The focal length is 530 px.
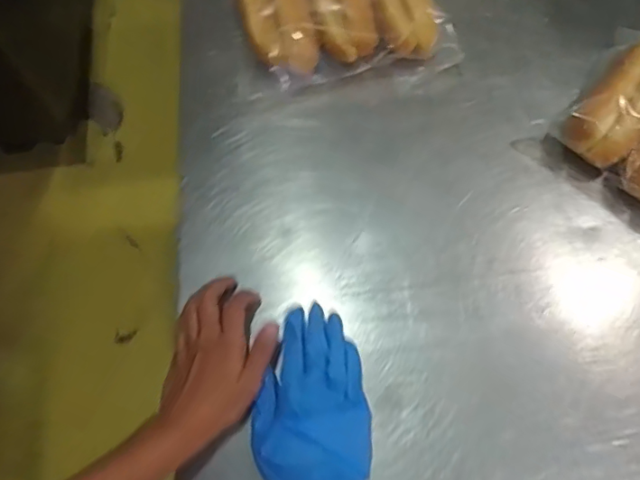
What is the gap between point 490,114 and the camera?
0.60 m

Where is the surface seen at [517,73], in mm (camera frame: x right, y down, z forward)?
(242, -204, 613)

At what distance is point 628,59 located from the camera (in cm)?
56.5

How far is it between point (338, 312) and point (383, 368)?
0.220 ft

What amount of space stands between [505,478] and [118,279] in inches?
54.73

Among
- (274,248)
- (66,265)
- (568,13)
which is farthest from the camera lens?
(66,265)

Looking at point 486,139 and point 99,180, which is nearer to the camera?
point 486,139

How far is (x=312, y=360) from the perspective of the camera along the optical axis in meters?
0.48

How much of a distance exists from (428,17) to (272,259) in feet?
1.04

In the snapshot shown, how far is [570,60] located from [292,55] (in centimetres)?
33.9

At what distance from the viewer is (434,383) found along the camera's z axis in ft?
1.62

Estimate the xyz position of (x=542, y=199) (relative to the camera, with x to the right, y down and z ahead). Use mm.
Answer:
(244, -44, 555)

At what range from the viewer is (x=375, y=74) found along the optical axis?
0.61m

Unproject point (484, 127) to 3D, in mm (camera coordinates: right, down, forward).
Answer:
(192, -131, 594)

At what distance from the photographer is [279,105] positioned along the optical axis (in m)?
0.60

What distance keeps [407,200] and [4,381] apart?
1357mm

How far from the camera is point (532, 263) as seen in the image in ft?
1.73

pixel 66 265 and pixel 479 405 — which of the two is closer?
pixel 479 405

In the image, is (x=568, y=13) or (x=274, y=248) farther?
(x=568, y=13)

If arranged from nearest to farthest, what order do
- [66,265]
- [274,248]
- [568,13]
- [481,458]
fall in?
[481,458]
[274,248]
[568,13]
[66,265]

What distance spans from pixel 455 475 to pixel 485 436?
0.04 m

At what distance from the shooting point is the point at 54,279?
5.231 ft

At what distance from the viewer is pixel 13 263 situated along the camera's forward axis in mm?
1572
